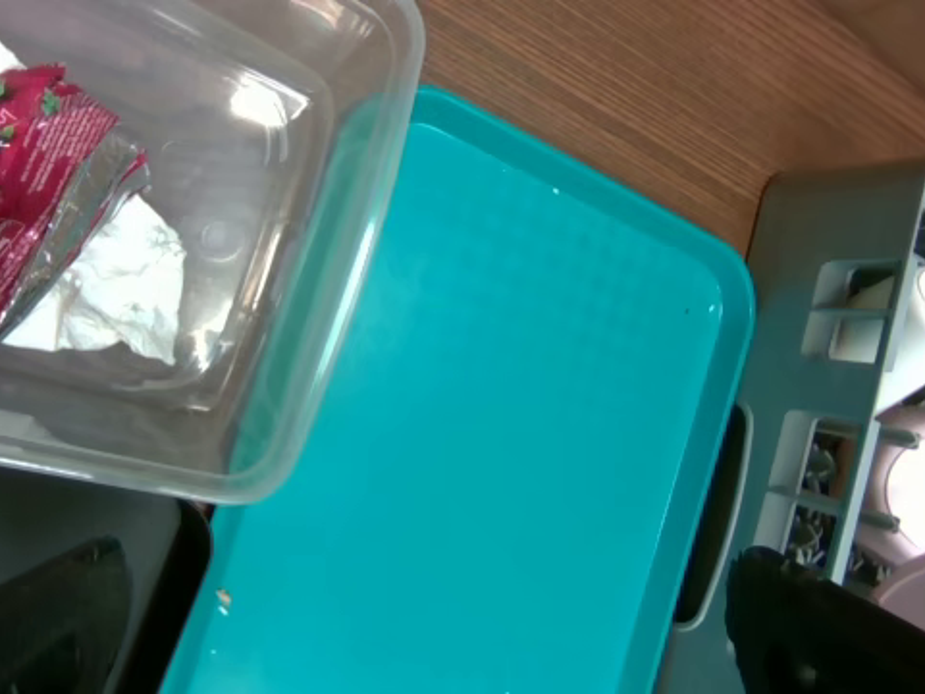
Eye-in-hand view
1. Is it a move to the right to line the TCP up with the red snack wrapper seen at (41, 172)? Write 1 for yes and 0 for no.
0
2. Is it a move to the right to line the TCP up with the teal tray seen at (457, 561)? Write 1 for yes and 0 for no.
1
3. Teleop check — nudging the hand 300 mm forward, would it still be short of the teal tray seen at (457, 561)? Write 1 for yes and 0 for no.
0
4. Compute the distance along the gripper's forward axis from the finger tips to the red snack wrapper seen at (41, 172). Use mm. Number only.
145
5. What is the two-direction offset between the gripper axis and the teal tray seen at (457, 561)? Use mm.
14 to the right, 195 down
